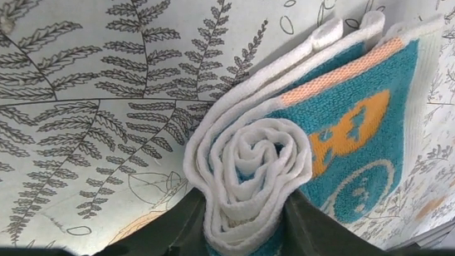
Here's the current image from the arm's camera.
The left/right gap between the gripper fingers and the cloth @ (291,111) measures 1.8 centimeters right.
The remaining forward travel before the fingers are even with the cloth @ (291,111) is 1.6 centimeters.
